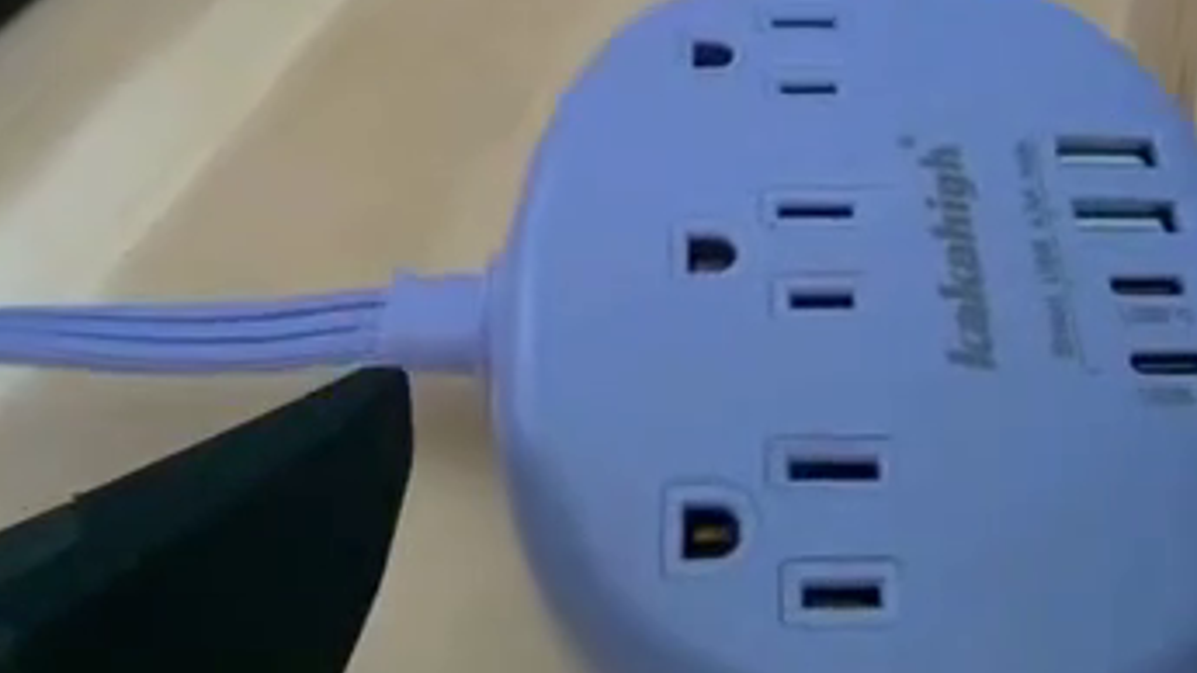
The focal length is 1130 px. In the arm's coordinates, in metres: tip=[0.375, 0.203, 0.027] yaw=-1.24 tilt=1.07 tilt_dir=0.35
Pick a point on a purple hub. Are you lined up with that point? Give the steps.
Purple hub: pixel (879, 376)
Spot straight below the gripper: (833, 440)
Gap right in the picture ≈ 0.006 m
Gap up in the picture ≈ 0.008 m
Picture right, in the arm's axes = (cos(yaw), sin(yaw)) = (cos(-1.24), sin(-1.24)) = (0.325, -0.946)
Picture up, in the arm's axes = (-sin(yaw), cos(yaw)) = (0.946, 0.325)
Move = gap right × picture right + gap up × picture up = 0.006 × (0.325, -0.946) + 0.008 × (0.946, 0.325) = (0.010, -0.003) m
New position = tip + move = (0.375, 0.203) + (0.010, -0.003) = (0.385, 0.200) m
Length of the move = √(0.010² + (-0.003)²) = 0.010 m
Lined up (within 0.02 m)? 0.010 < 0.02, so yes
